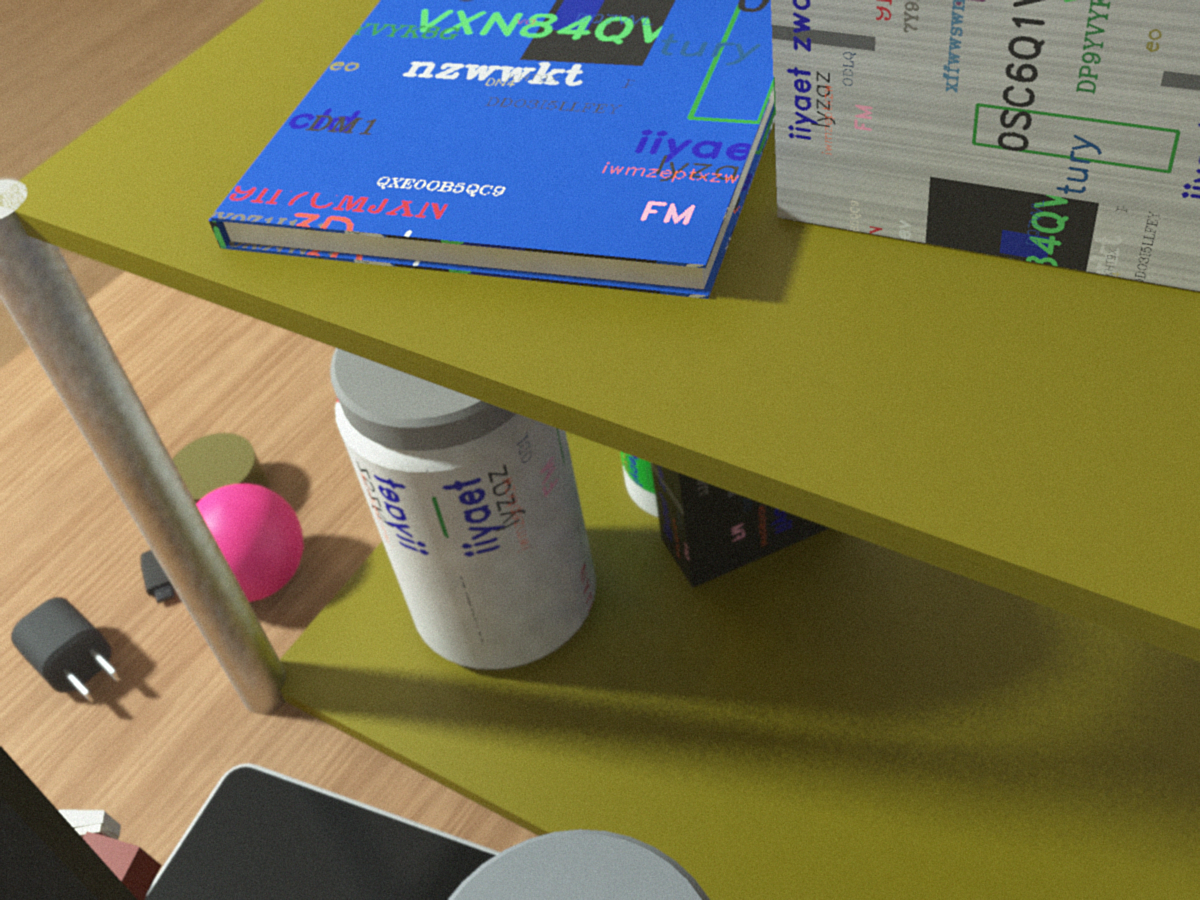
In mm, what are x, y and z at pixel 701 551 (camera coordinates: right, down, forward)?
(40, 40, 519)

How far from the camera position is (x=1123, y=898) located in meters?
0.427

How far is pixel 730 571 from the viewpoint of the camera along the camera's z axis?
53.7 centimetres

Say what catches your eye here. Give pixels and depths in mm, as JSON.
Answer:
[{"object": "ball", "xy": [255, 536], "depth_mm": 537}, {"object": "plug", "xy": [62, 645], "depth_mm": 532}]

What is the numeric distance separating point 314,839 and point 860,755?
20.2 centimetres

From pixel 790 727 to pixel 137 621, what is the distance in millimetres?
287

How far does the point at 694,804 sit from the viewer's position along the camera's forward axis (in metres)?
0.469

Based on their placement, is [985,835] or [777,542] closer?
[985,835]

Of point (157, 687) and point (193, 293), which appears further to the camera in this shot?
point (157, 687)

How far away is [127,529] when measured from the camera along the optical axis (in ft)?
1.997

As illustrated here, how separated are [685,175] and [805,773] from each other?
0.250 meters

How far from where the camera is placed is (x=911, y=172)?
283 millimetres

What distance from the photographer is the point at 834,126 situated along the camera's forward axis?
0.283 metres

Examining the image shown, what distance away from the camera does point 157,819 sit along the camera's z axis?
50.2cm

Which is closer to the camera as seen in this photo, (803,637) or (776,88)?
(776,88)

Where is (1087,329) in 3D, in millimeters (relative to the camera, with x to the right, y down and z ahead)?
(101, -25, 271)

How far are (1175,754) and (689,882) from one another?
23.8cm

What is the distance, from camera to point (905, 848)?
0.448m
